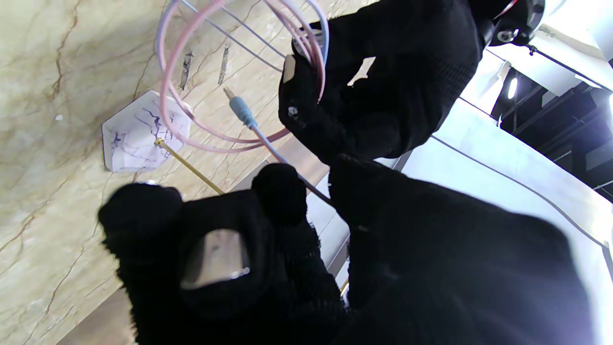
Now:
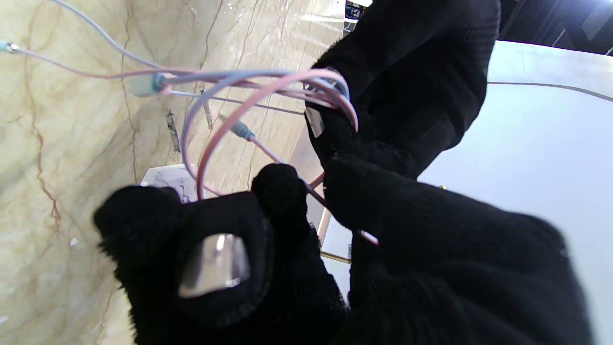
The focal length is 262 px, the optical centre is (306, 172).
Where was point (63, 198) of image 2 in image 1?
[69, 77]
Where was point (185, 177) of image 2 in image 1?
[178, 112]
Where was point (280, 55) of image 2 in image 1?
hidden
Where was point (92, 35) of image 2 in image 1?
out of view
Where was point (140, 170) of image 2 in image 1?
[142, 87]
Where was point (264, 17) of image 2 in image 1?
[310, 13]
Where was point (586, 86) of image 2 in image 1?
[560, 204]
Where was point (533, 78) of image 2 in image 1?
[519, 177]
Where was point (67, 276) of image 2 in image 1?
[39, 143]
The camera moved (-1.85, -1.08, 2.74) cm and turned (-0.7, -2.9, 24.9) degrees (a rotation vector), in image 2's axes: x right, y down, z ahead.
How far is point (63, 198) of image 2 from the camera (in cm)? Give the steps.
Match in image 1: (69, 77)
Lens distortion: small
Without the rotation = (69, 77) rotated by (0.7, 2.9, -24.9) degrees = (74, 179)
Shift in y = 179 - 198 = -19 px
Pixels from centre = 179 - 172 = 7 px
Depth = (focal length * move down - pixels from centre * move ahead) / shift = (262 * (-1.08) - 7 * 2.74) / (-19) = (-282.96 - 19.18) / (-19) = -302.14 / (-19) = 15.9 cm
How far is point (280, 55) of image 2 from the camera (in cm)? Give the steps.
Match in image 1: hidden, so can't triangulate
Depth by eye ≈ 45.4 cm
